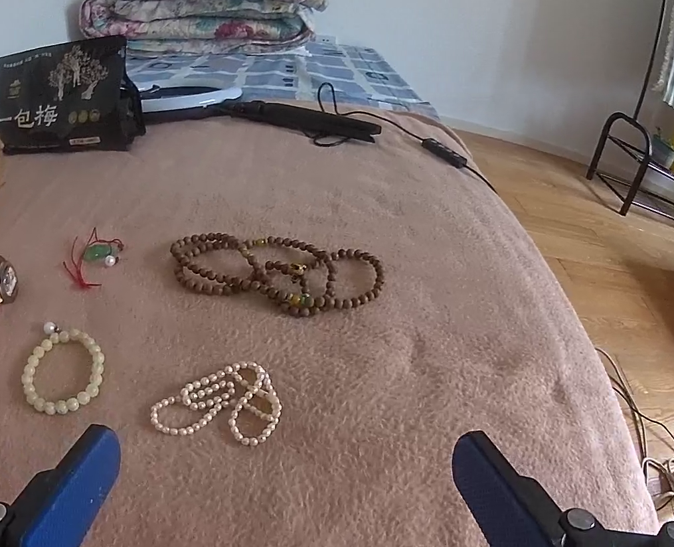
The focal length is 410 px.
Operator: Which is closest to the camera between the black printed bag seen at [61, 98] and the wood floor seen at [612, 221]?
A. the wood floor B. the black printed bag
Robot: B
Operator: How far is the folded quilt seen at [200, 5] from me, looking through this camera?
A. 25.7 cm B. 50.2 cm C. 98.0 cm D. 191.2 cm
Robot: C
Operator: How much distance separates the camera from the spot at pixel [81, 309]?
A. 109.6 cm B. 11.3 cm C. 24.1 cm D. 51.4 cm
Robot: C
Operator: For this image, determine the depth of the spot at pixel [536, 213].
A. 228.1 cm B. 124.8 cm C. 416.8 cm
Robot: B
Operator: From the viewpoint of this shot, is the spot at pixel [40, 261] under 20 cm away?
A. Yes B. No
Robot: B
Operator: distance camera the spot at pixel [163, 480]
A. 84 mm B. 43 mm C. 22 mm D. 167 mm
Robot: D
